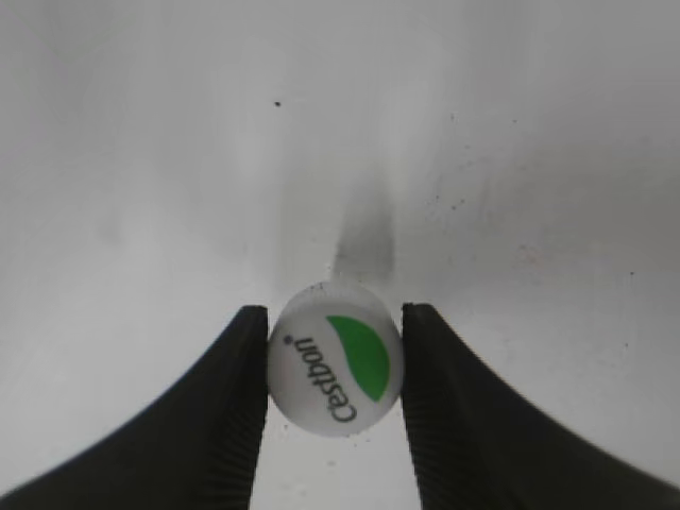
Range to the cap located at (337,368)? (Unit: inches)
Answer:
4.4 in.
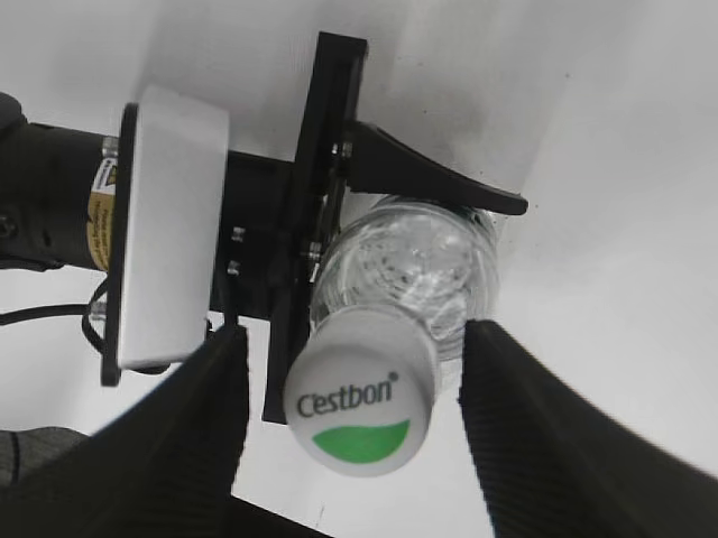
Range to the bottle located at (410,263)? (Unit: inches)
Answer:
6.6 in.
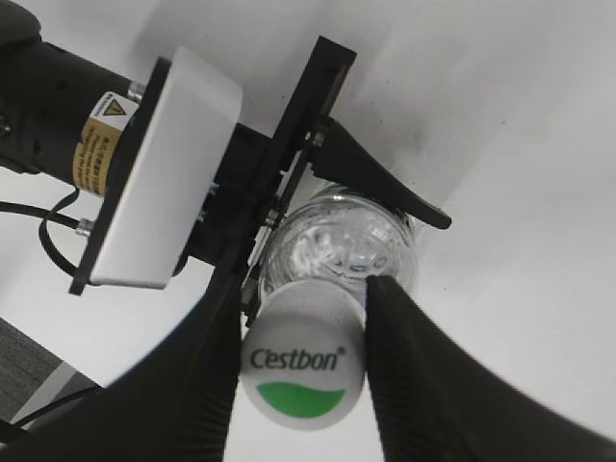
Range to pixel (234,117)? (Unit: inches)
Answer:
5.3 in.
